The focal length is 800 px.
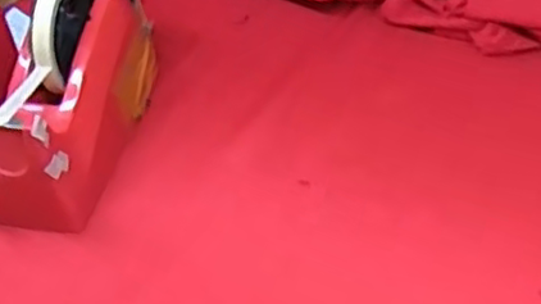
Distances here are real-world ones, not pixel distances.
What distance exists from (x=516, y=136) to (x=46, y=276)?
1.179ft

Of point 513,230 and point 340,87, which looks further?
point 340,87

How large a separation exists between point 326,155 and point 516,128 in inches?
5.87

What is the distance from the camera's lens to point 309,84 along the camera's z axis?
67.1cm

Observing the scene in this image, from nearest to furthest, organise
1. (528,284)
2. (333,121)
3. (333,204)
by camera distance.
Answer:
(528,284)
(333,204)
(333,121)

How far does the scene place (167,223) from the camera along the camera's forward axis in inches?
22.56

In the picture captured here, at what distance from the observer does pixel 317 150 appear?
0.617m

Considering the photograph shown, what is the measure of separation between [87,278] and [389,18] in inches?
13.73

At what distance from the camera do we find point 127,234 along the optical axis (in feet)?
1.860

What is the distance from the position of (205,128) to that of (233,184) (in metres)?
0.063

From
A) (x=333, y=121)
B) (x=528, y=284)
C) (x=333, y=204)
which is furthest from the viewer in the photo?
(x=333, y=121)

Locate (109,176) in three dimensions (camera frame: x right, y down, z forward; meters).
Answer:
(-0.119, 0.018, 0.597)

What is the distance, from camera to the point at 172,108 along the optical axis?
2.143 feet

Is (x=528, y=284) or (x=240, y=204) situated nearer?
(x=528, y=284)

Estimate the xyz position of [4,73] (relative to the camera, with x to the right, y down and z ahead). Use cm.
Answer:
(-19.4, -5.7, 59.3)

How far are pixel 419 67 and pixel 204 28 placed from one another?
0.656ft

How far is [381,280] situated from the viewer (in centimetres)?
53.5

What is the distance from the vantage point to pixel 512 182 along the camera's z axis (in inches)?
22.66

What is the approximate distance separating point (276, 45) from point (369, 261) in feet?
0.803

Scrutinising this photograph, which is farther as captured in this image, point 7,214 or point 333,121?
point 333,121

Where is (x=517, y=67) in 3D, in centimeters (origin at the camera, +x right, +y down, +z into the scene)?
(20.6, -7.1, 66.1)

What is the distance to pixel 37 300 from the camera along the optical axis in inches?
20.99

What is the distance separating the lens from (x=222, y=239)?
22.17 inches
